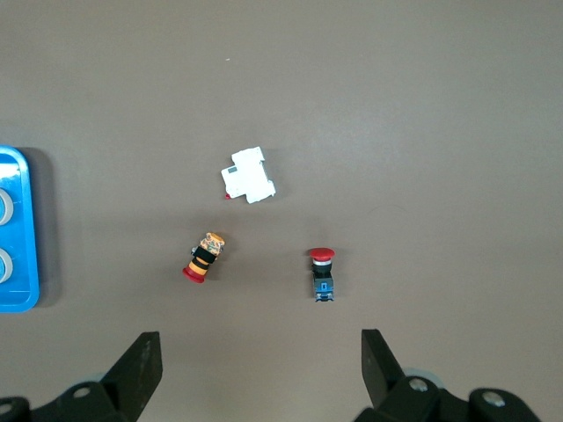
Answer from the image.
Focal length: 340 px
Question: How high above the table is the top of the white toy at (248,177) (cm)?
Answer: 3.5 cm

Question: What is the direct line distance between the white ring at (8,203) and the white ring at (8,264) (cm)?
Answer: 10.0 cm

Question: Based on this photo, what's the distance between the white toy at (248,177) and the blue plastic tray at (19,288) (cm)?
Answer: 43.2 cm

